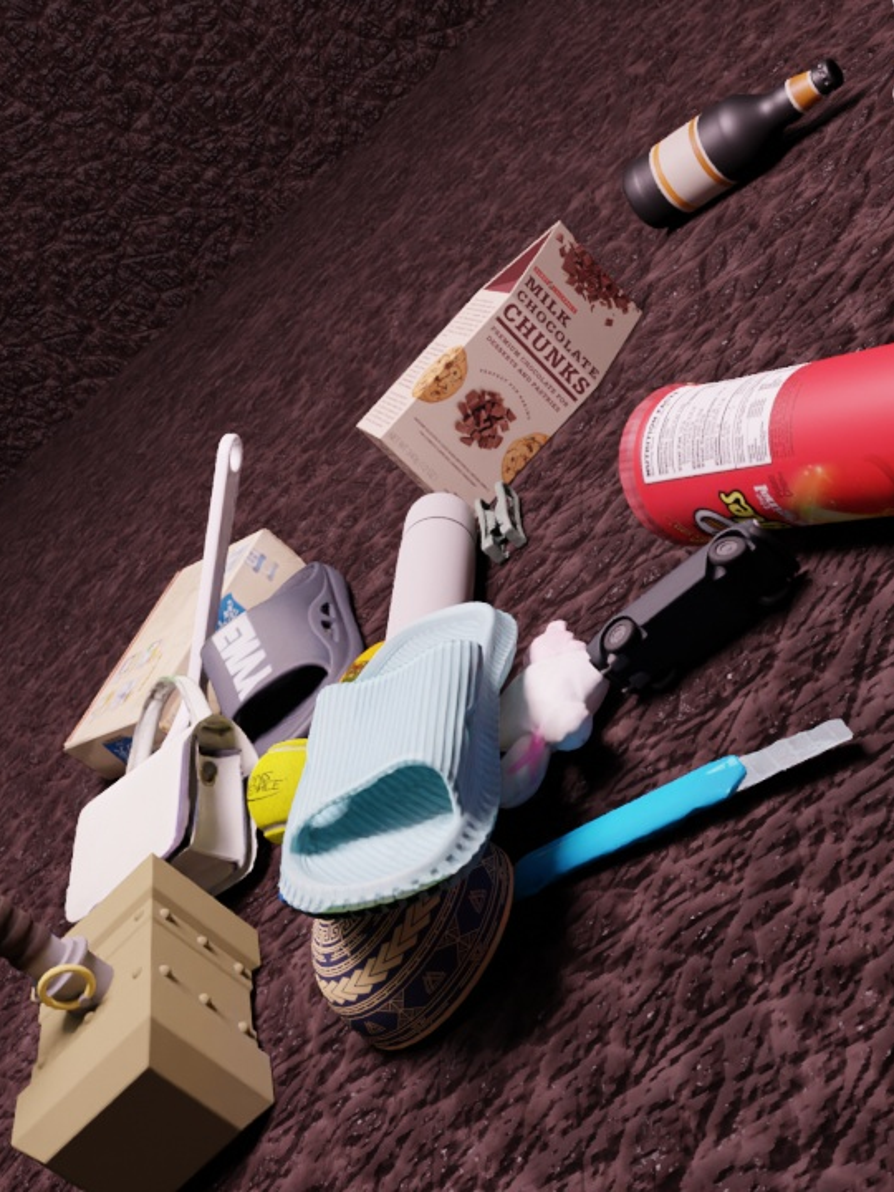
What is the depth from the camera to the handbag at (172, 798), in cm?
102.7
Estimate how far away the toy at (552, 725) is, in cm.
79.8
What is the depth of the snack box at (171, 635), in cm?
129.1
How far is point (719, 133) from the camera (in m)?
1.12
